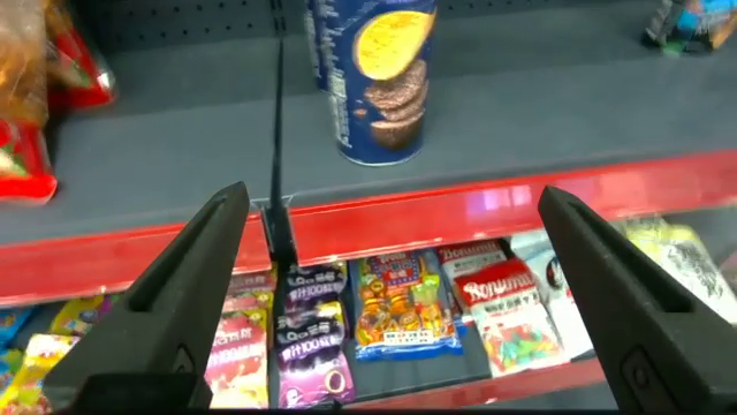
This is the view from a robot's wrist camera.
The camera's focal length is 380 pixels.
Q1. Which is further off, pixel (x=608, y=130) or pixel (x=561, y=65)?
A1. pixel (x=561, y=65)

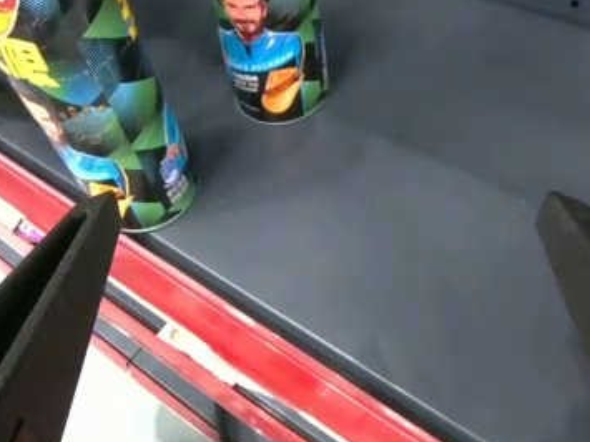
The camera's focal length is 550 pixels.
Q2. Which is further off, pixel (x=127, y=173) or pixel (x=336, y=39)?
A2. pixel (x=336, y=39)

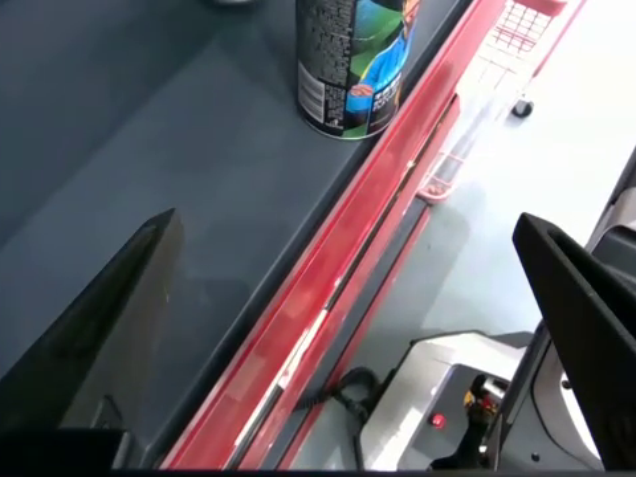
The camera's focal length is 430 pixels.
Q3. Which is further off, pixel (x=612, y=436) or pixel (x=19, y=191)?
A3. pixel (x=19, y=191)

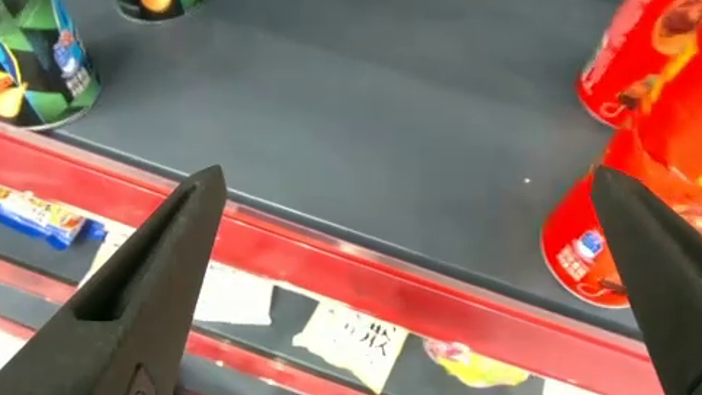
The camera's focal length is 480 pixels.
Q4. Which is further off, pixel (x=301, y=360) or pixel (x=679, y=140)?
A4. pixel (x=301, y=360)

